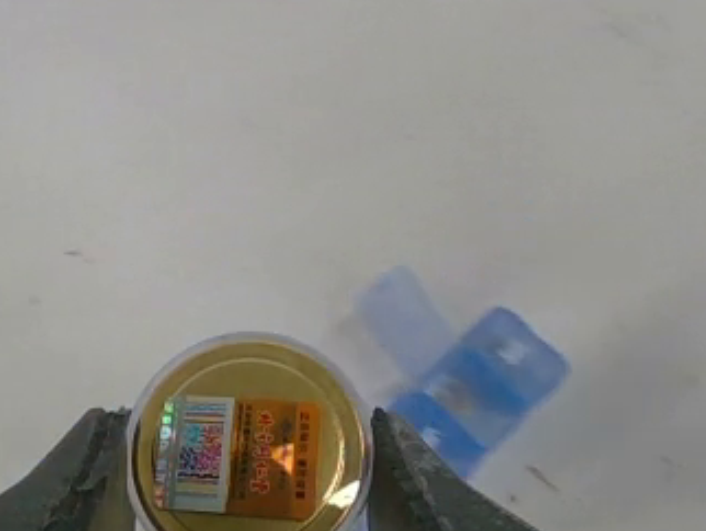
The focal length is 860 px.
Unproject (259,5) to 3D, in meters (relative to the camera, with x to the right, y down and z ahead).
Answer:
(-0.049, -0.135, 0.455)

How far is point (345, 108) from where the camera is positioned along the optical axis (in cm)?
43.2

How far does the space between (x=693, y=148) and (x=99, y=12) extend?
1.019ft

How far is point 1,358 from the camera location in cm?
33.1

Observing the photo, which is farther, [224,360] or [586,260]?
[586,260]

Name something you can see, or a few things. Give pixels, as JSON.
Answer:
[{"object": "small clear bottle", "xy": [251, 457]}]

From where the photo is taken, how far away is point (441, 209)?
1.356 ft

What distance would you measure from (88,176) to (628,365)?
0.255 metres

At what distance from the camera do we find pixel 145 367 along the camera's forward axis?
343 mm

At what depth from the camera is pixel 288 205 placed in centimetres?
39.7

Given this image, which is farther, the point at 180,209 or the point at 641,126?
the point at 641,126

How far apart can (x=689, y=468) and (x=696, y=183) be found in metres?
0.153

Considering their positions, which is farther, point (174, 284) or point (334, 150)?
point (334, 150)

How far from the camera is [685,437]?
1.242 feet

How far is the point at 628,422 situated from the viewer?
14.85 inches

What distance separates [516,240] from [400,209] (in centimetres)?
5.6

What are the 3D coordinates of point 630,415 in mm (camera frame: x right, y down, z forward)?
(118, 65, 379)

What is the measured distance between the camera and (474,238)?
16.08 inches
